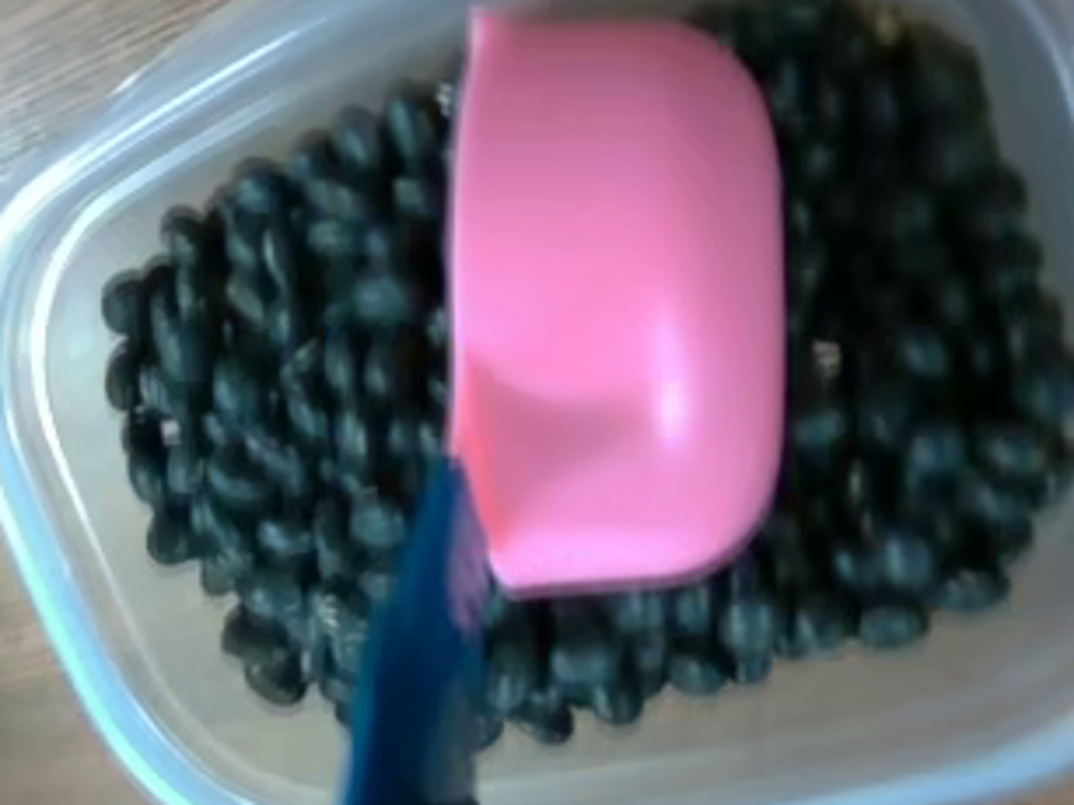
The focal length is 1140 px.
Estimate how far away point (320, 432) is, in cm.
16.3
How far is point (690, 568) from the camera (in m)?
0.134
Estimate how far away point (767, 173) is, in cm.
13.0
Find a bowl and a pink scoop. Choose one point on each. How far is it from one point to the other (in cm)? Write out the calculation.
Bowl: at (876, 740), depth ≈ 14.3 cm
Pink scoop: at (620, 246), depth ≈ 12.3 cm
Offset across the image ≈ 6.8 cm
Depth offset = 14.3 − 12.3 = 2.0 cm
Straight-line distance = √(offset across the image² + depth offset²) = √(6.8² + 2.0²) = 7.1 cm
